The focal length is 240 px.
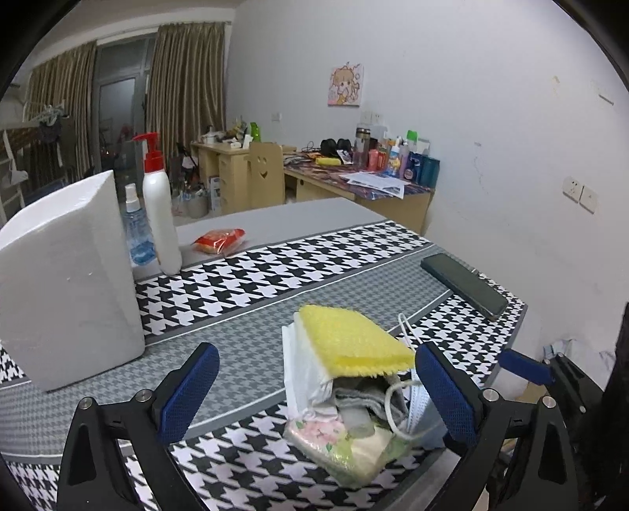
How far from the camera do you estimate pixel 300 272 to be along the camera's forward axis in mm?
340

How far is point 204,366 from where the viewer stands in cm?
9.1

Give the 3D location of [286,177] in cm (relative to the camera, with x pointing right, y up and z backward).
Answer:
(-13.5, 44.2, -104.6)

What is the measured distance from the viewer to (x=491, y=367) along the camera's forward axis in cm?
21.5

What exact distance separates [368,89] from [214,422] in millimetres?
1576

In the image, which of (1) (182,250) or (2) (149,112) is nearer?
(1) (182,250)

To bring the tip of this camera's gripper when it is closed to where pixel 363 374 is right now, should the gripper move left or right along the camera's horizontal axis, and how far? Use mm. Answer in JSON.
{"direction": "right", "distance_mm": 29}

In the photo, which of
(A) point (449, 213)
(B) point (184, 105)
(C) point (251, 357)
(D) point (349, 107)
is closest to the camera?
(C) point (251, 357)

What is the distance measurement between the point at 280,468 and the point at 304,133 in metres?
1.988

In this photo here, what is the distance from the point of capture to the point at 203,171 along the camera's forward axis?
2360 millimetres

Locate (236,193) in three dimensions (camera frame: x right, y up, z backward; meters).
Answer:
(-0.603, 0.609, -1.692)

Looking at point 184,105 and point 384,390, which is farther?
point 184,105

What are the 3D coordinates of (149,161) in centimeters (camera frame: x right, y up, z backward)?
(-21.0, 14.1, -22.7)

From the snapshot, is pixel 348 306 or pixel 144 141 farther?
pixel 144 141

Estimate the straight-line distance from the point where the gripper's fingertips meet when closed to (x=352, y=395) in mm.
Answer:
66

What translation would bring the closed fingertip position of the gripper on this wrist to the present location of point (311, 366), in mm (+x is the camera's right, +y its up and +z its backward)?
(-3, -29, -27)

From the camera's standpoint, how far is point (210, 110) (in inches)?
107.08

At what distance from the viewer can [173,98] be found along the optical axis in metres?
2.259

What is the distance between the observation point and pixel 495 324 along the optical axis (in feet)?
0.911

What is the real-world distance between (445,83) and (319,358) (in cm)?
128.0

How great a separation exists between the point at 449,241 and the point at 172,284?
116.4 centimetres

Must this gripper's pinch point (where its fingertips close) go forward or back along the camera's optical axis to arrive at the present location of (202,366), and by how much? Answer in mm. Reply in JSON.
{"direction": "back", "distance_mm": 41}

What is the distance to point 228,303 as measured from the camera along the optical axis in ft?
0.902

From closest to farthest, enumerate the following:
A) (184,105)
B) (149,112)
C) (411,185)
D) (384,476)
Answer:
(384,476) → (411,185) → (149,112) → (184,105)

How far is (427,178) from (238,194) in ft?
4.367

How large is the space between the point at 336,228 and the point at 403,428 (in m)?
0.391

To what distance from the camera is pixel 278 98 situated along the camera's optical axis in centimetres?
179.3
